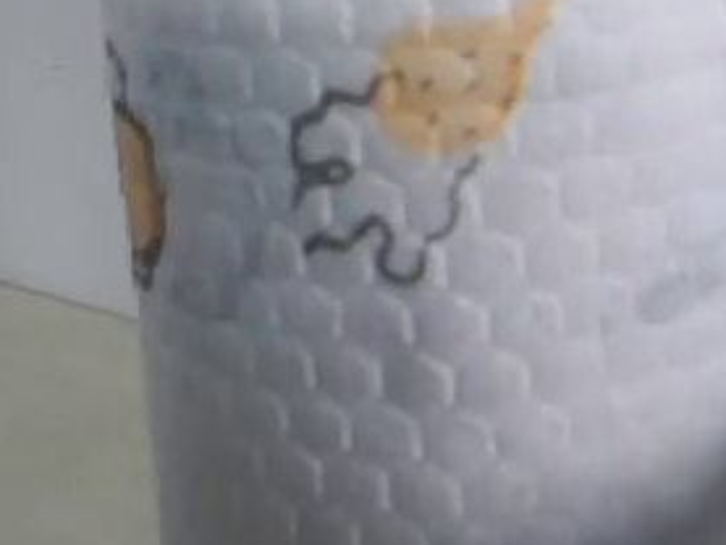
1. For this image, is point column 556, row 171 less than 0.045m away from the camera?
No
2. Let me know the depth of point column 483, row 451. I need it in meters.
0.12m
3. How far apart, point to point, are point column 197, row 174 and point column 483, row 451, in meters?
0.04m
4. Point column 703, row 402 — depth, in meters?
0.12m
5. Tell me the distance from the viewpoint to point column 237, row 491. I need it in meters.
0.13m
